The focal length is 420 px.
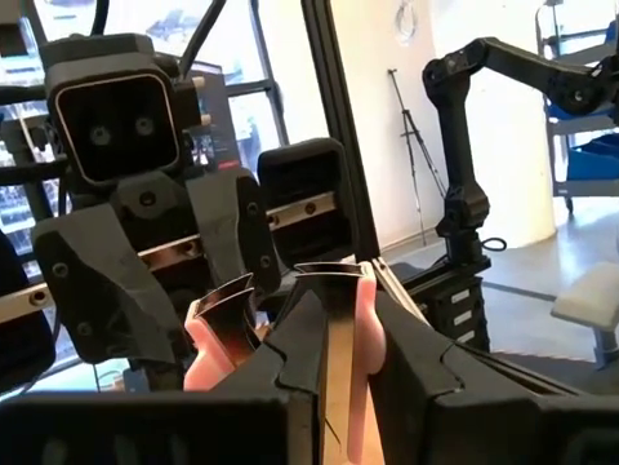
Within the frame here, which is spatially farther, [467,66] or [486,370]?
[467,66]

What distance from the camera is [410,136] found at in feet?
12.01

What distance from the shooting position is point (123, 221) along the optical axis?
177 millimetres

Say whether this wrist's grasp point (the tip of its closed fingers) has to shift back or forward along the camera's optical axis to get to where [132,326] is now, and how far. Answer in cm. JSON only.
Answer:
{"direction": "forward", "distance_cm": 5.1}

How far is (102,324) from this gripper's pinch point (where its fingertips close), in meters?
0.11

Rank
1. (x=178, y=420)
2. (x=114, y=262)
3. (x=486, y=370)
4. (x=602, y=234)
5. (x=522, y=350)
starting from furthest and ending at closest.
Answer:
(x=602, y=234)
(x=522, y=350)
(x=114, y=262)
(x=486, y=370)
(x=178, y=420)

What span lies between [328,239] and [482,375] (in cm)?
15.5

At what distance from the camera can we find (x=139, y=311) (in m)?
0.15

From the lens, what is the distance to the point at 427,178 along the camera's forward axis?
12.274 ft

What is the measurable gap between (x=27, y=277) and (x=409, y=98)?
3.75m

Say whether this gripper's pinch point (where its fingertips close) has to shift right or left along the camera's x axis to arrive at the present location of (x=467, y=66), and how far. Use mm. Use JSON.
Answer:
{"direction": "right", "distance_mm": 256}

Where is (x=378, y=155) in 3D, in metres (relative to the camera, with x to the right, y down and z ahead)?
(0.599, -0.669, 3.655)

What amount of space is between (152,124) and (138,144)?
0.035ft

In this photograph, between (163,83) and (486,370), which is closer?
(486,370)

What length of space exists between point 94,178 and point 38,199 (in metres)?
0.99

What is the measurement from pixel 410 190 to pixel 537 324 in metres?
1.78

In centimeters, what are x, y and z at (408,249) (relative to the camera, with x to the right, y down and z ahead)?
(86.9, 15.3, 370.2)

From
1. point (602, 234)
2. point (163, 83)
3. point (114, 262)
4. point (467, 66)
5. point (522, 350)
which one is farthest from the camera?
point (602, 234)

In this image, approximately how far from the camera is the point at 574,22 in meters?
3.28

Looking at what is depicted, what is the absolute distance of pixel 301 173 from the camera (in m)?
0.20

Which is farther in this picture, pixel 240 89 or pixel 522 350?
pixel 240 89

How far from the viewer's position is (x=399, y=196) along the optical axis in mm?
3750

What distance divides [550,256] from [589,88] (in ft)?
9.48

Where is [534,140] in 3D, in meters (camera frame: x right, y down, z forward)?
(1.769, -0.726, 3.293)

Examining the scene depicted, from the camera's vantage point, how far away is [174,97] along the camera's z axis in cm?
18.5

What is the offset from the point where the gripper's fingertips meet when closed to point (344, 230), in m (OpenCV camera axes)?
(0.010, -0.021, 0.112)

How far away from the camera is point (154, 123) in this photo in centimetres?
18.3
